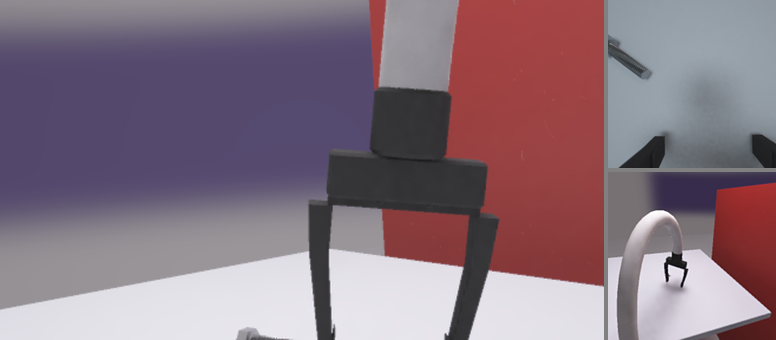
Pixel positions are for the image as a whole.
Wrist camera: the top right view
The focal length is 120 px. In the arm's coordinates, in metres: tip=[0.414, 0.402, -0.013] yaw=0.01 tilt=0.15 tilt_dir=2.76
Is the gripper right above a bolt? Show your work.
Bolt: at (610, 48)
Where the gripper would land: (709, 139)
Offset right in the image ≈ -0.096 m
Offset up in the image ≈ 0.092 m
Image right, in the arm's axes = (cos(yaw), sin(yaw)) = (cos(0.01), sin(0.01)) = (1.000, 0.010)
Image up, in the arm's axes = (-sin(yaw), cos(yaw)) = (-0.010, 1.000)
Move = offset right · image right + offset up · image up = -0.096 · (1.000, 0.010) + 0.092 · (-0.010, 1.000) = (-0.097, 0.091) m
Goal = tip + move = (0.414, 0.402) + (-0.097, 0.091) = (0.317, 0.493) m
Length of the move = √((-0.097)² + 0.091²) = 0.133 m
Lined up (within 0.02 m)? 0.133 ≥ 0.02, so no
